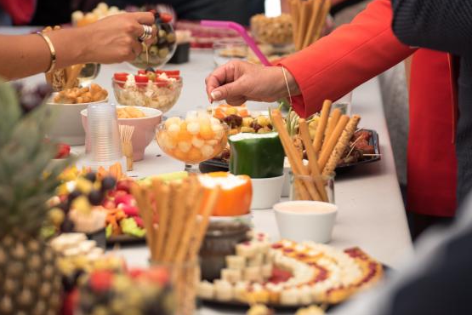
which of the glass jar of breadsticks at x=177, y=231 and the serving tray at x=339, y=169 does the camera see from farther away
serving tray
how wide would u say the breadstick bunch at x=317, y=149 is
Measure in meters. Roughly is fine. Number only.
0.11
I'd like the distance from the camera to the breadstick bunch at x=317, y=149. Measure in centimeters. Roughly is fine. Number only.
208
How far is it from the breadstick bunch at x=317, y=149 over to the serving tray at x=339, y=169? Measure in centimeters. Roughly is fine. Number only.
20
